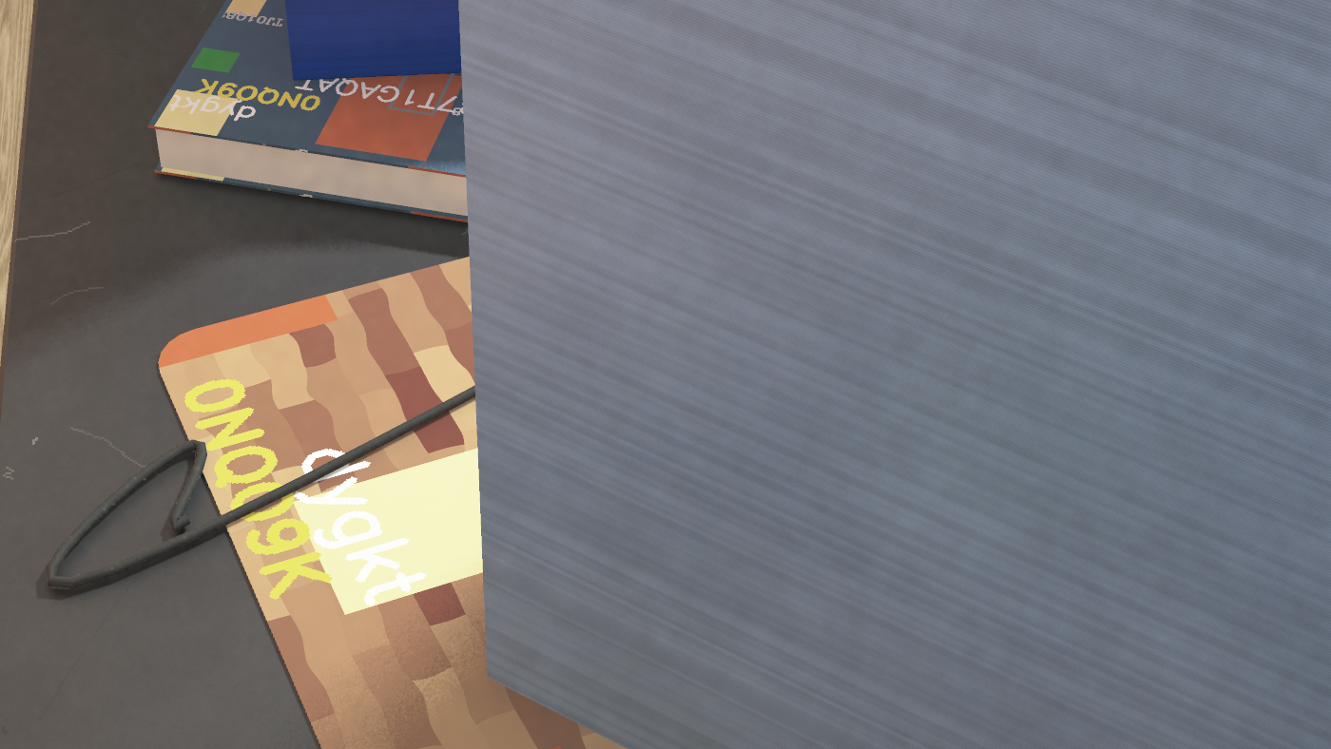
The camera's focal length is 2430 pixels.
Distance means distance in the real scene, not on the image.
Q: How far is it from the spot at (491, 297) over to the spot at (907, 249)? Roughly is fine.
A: 12 centimeters
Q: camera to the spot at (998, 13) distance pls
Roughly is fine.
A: 42 centimeters
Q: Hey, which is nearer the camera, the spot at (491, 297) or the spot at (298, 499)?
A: The spot at (491, 297)
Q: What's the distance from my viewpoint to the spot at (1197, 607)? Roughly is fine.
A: 48 centimeters
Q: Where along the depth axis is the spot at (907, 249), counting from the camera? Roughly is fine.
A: 47 centimeters
